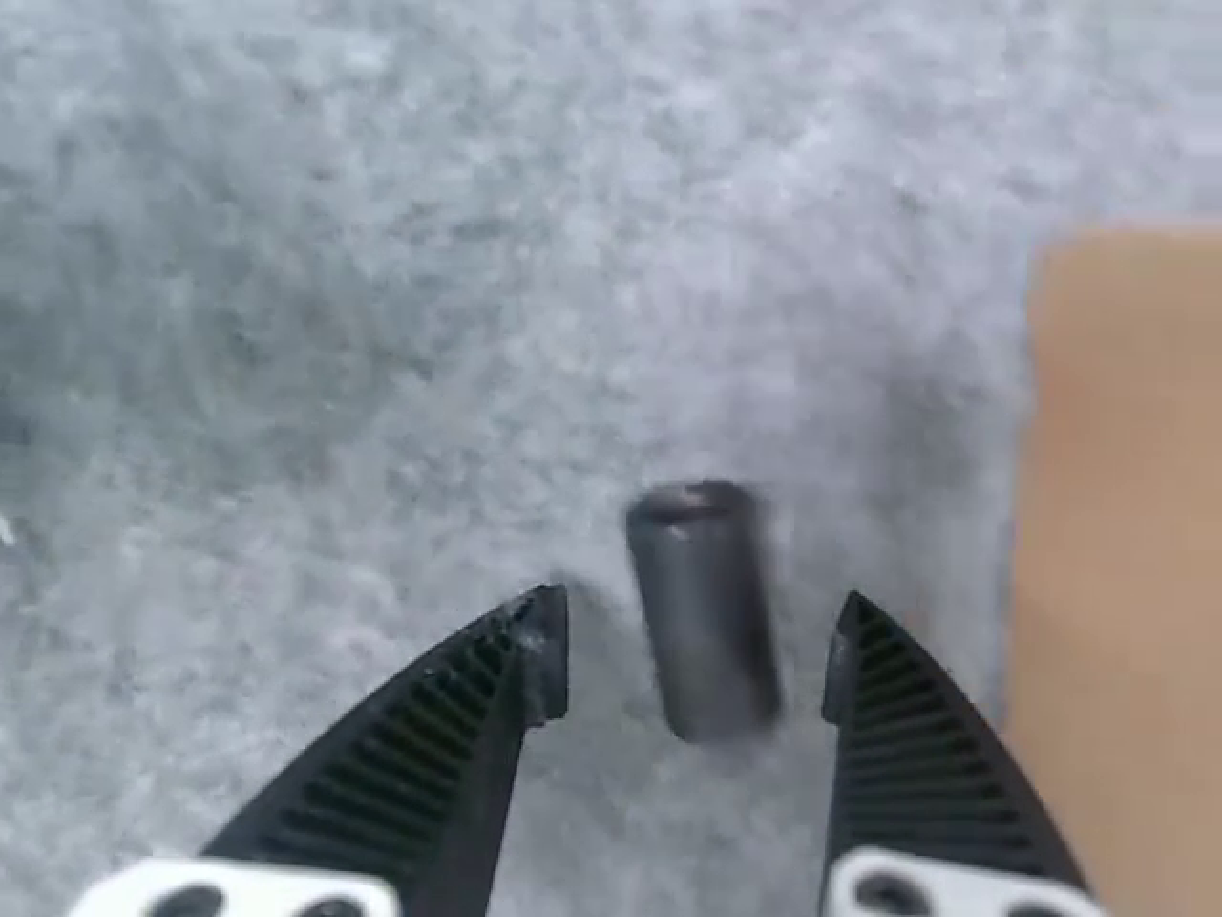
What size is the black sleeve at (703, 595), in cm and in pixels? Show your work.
True size ≈ 3.8 cm
Endpoints: (688, 484), (725, 741)
Apparent size = √((725 − 688)² + (741 − 484)²) = 260 px
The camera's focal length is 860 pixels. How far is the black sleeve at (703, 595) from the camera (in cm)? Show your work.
Depth = focal length × true size / apparent size = 860 × 3.8 / 260 = 12.6 cm
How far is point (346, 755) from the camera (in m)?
0.091
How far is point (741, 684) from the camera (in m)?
0.125
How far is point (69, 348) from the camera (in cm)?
10.5
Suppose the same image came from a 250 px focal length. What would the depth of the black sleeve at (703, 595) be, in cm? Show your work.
Depth = focal length × true size / apparent size = 250 × 3.8 / 260 = 3.7 cm
